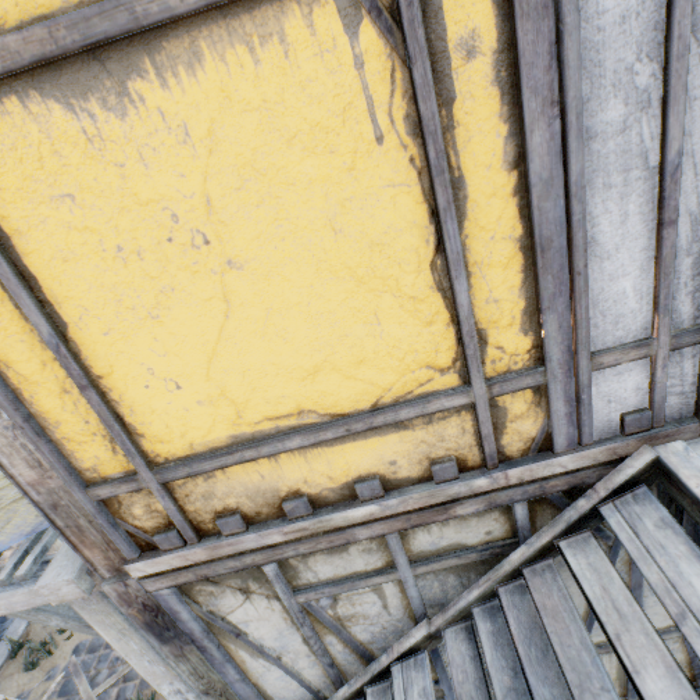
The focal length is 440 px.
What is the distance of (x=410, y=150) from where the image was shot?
1750 millimetres

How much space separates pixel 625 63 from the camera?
1.62 m

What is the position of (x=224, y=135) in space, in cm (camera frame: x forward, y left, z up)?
(173, 46, 78)

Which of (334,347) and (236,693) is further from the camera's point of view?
(236,693)

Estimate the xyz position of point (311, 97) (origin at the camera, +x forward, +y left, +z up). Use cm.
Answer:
(168, 13, 90)

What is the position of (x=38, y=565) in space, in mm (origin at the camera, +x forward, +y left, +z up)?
(3060, 2088, -1467)

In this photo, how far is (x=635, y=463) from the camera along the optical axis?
2.23 metres

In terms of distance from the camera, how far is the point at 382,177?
179cm

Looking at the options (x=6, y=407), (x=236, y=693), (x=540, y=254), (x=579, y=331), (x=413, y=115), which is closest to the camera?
(x=413, y=115)

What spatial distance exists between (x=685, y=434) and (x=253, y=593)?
2.74 metres

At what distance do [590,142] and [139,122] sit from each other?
1.70 meters

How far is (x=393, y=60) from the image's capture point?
163cm

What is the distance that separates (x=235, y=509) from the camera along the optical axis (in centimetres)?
253

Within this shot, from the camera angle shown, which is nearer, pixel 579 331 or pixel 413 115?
pixel 413 115

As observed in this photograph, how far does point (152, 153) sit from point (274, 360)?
943 millimetres

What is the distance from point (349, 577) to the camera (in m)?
2.76

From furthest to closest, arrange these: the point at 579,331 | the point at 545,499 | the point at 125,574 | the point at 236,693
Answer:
the point at 236,693
the point at 125,574
the point at 545,499
the point at 579,331

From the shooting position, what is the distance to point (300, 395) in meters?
2.21

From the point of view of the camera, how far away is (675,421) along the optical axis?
2.30 meters

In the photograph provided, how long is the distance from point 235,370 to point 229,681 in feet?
8.41

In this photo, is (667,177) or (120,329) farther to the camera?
(120,329)

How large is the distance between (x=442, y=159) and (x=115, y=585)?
2.95 metres

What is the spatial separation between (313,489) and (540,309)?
154 centimetres
